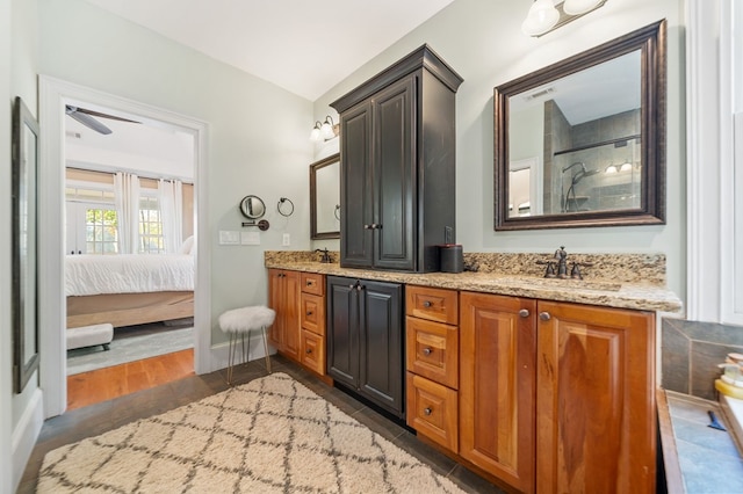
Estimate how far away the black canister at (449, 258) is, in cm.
168.8
